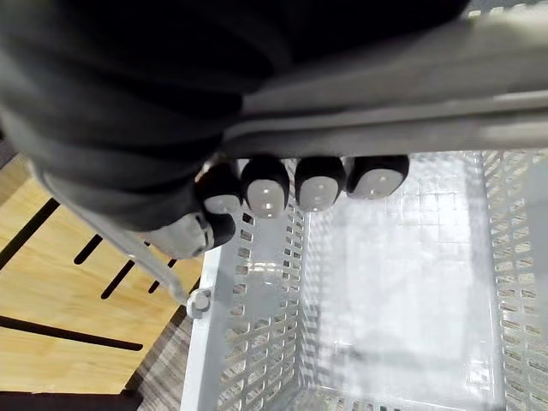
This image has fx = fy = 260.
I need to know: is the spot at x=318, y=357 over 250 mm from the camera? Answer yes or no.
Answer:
Yes.
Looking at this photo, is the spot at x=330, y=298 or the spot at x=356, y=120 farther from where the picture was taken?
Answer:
Of the pair the spot at x=330, y=298 and the spot at x=356, y=120, the one farther out is the spot at x=330, y=298.
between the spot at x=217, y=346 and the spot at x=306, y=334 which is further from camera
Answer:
From the camera's viewpoint, the farther of the spot at x=217, y=346 and the spot at x=306, y=334 is the spot at x=306, y=334.
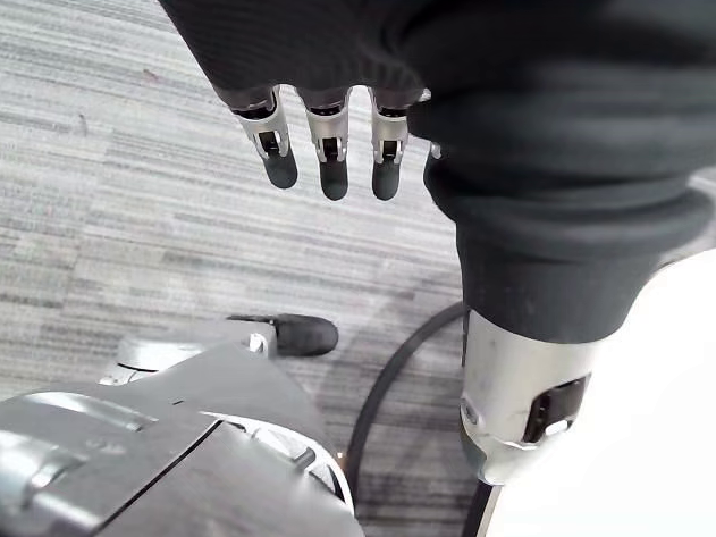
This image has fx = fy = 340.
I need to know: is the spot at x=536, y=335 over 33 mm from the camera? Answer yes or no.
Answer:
Yes.
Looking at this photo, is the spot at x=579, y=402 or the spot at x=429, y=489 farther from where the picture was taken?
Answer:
Of the pair the spot at x=579, y=402 and the spot at x=429, y=489, the one farther out is the spot at x=429, y=489.
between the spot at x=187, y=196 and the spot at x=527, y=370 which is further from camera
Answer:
From the camera's viewpoint, the farther of the spot at x=187, y=196 and the spot at x=527, y=370 is the spot at x=187, y=196.
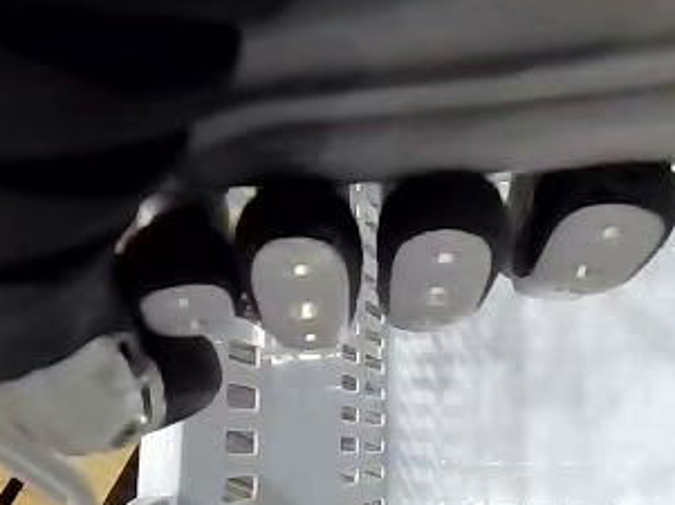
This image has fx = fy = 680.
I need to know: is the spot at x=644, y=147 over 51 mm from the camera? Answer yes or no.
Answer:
Yes.
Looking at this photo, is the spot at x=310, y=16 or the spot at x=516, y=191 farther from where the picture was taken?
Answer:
Of the pair the spot at x=310, y=16 and the spot at x=516, y=191, the one farther out is the spot at x=516, y=191.
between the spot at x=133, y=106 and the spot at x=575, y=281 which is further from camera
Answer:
From the camera's viewpoint, the farther of the spot at x=133, y=106 and the spot at x=575, y=281 is the spot at x=575, y=281.
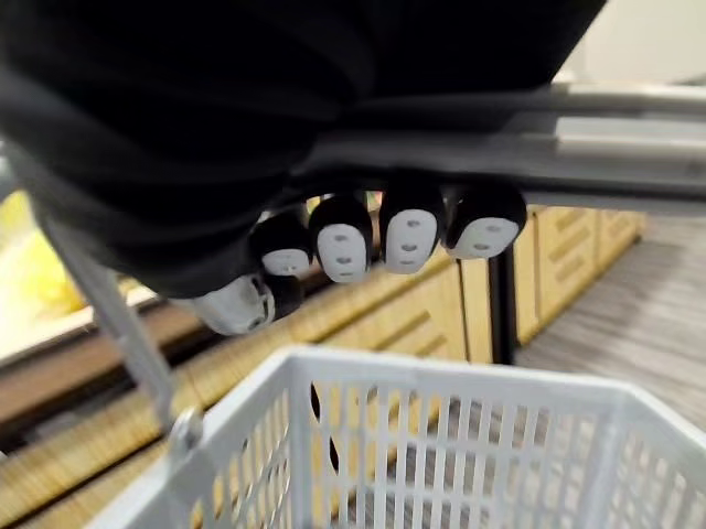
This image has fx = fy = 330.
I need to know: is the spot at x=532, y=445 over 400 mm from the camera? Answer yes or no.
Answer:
No.
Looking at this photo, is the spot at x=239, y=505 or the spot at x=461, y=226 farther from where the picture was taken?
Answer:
Of the pair the spot at x=239, y=505 and the spot at x=461, y=226, the one farther out is the spot at x=239, y=505.
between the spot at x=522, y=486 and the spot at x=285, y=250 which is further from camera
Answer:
From the camera's viewpoint, the farther of the spot at x=522, y=486 and the spot at x=285, y=250 is the spot at x=522, y=486.
